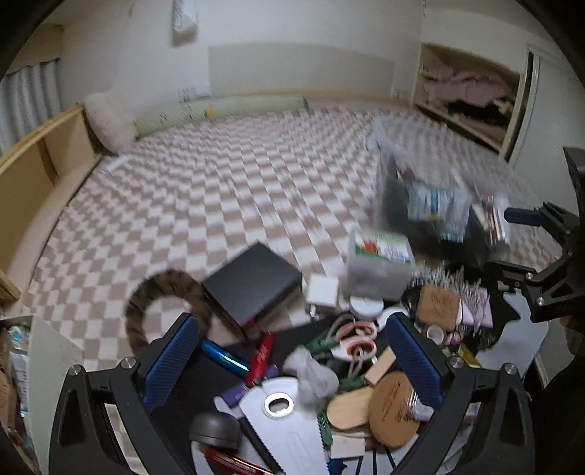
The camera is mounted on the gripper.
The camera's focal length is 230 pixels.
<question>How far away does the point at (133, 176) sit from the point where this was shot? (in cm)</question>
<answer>56.4 cm</answer>
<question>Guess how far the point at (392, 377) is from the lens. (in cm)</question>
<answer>21.1 cm</answer>
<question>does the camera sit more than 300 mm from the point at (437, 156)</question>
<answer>yes</answer>
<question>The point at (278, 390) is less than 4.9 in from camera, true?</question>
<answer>no</answer>
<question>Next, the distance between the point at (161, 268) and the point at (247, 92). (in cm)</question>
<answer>106.7 cm</answer>
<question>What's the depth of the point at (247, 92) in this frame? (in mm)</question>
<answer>970 mm</answer>
